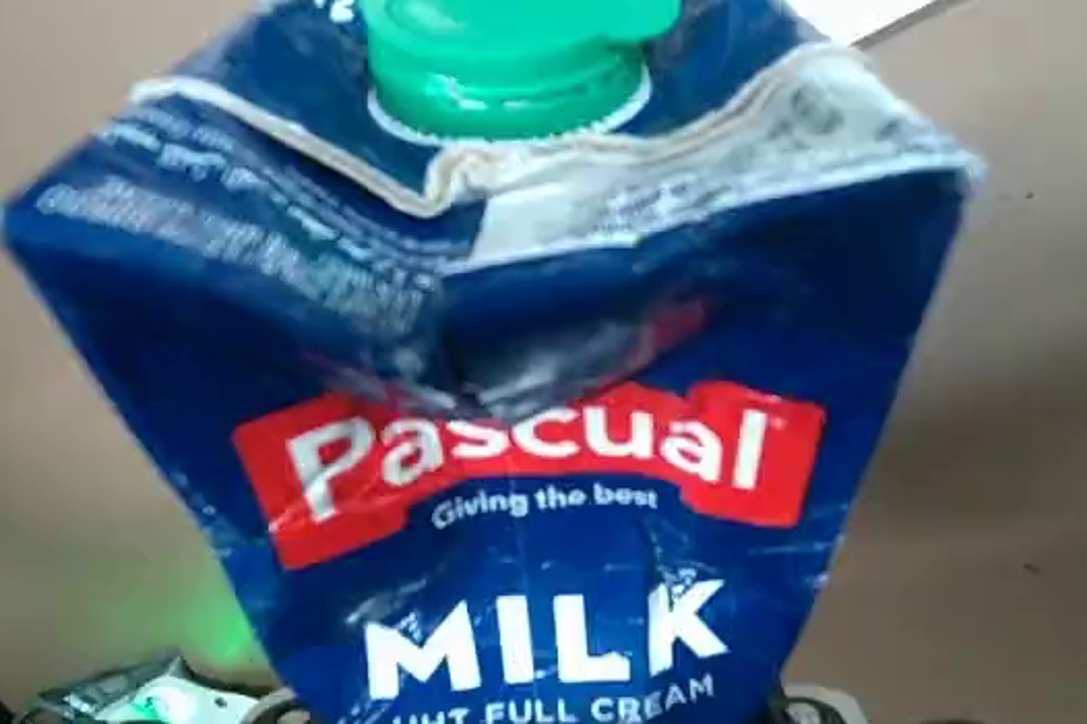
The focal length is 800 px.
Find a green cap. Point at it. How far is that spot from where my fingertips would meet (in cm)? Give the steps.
Where the fingertips would meet: at (574, 631), depth: about 15.6 cm
Green cap: at (494, 46), depth: about 7.9 cm
Forward = object depth - fingertip depth = 7.9 - 15.6 = -7.7 cm
Right of the fingertips: about -0.4 cm
Down from the fingertips: about -8.5 cm
Straight-line distance = sqrt(forward^2 + right^2 + down^2) = sqrt((-7.7)^2 + (-0.4)^2 + (-8.5)^2) = 11.5 cm
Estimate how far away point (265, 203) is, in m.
0.065
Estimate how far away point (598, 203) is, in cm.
7.0
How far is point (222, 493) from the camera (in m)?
0.071
